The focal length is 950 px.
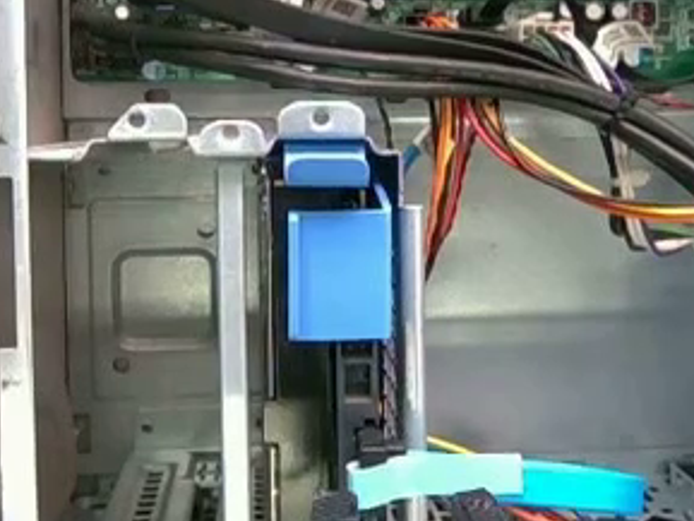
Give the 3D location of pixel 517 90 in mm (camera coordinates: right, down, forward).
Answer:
(49, -49, 270)

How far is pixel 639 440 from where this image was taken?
0.37 metres

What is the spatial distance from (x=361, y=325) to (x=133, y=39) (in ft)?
0.42

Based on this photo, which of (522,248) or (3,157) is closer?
(3,157)

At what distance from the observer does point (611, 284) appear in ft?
1.19

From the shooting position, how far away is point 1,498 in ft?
0.60

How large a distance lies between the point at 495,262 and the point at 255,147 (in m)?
0.19

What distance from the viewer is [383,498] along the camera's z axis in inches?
7.45

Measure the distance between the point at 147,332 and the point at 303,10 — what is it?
0.475 feet

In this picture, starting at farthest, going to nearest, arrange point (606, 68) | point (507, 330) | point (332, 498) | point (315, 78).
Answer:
point (507, 330), point (606, 68), point (315, 78), point (332, 498)

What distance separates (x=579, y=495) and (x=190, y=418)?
186mm

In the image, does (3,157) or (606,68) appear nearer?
(3,157)

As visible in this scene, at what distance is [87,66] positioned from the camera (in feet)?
1.03

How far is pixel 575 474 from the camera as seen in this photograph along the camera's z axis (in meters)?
0.20

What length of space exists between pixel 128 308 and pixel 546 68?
0.17 metres

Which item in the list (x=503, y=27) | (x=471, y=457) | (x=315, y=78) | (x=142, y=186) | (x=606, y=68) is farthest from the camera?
(x=142, y=186)

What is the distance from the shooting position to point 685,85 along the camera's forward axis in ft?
1.11

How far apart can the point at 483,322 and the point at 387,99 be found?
127 millimetres

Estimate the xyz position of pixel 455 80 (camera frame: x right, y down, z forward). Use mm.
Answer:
(30, -51, 264)

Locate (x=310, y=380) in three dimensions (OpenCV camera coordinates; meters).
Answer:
(-0.007, 0.024, 0.200)

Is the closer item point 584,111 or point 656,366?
point 584,111

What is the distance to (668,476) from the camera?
14.35 inches

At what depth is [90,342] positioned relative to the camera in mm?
343
